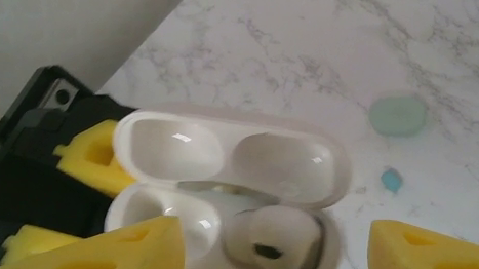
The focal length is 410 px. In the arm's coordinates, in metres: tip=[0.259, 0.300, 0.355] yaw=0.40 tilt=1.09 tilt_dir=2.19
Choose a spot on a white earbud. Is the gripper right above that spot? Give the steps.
White earbud: at (277, 239)
Where the gripper would land: (279, 237)
Error right in the image ≈ 0.000 m
Error up in the image ≈ -0.001 m
Image right, in the arm's axes = (cos(yaw), sin(yaw)) = (cos(0.40), sin(0.40)) = (0.921, 0.389)
Image up, in the arm's axes = (-sin(yaw), cos(yaw)) = (-0.389, 0.921)
Move = error right · image right + error up · image up = 0.000 · (0.921, 0.389) + (-0.001) · (-0.389, 0.921) = (0.000, -0.001) m
Target = tip + move = (0.259, 0.300) + (0.000, -0.001) = (0.259, 0.299) m
Distance to move = √(0.000² + (-0.001)²) = 0.001 m
Lined up (within 0.02 m)? 0.001 < 0.02, so yes
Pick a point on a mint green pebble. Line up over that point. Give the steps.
Mint green pebble: at (395, 116)
Where the gripper would land: (279, 237)
Error right in the image ≈ 0.010 m
Error up in the image ≈ 0.196 m
Image right, in the arm's axes = (cos(yaw), sin(yaw)) = (cos(0.40), sin(0.40)) = (0.921, 0.389)
Image up, in the arm's axes = (-sin(yaw), cos(yaw)) = (-0.389, 0.921)
Move = error right · image right + error up · image up = 0.010 · (0.921, 0.389) + 0.196 · (-0.389, 0.921) = (-0.067, 0.184) m
Target = tip + move = (0.259, 0.300) + (-0.067, 0.184) = (0.192, 0.484) m
Distance to move = √((-0.067)² + 0.184²) = 0.196 m
Already lined up (within 0.02 m)? 0.196 ≥ 0.02, so no
